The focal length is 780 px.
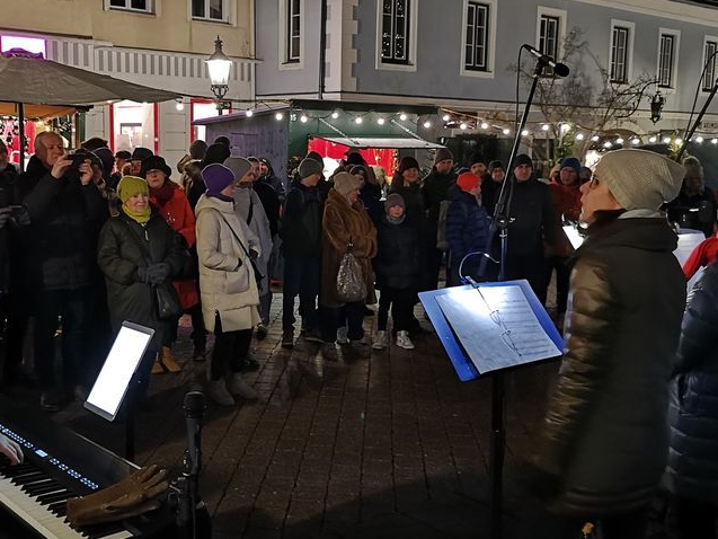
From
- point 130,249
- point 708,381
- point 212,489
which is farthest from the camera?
point 130,249

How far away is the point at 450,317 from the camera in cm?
332

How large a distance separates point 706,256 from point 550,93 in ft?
65.7

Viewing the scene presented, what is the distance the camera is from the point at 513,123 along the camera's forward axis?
21.4 m

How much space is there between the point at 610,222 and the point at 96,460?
85.9 inches

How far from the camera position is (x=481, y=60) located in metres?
21.8

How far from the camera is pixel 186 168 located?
29.0 feet

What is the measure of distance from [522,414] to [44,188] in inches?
171

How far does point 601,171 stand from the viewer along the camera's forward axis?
2.88 m

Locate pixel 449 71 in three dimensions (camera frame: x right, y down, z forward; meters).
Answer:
(2.39, -5.29, 20.93)

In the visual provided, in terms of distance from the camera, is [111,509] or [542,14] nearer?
[111,509]

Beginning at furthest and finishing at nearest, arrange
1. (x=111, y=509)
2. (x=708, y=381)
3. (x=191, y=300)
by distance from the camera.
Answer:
(x=191, y=300) > (x=708, y=381) > (x=111, y=509)

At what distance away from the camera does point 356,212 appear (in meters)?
8.12

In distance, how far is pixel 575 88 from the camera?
23982mm

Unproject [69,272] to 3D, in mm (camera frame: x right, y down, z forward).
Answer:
(-2302, 23, 6009)

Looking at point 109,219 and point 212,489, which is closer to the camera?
point 212,489

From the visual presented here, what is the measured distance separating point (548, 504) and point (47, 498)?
5.80 ft

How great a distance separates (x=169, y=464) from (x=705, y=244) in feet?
11.7

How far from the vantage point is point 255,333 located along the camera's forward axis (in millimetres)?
8930

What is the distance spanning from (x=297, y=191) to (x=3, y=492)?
5.66m

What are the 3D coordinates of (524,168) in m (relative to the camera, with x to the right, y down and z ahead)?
(1.83, -1.13, 8.84)

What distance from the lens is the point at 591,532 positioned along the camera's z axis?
13.8 ft

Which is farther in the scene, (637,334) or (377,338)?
(377,338)
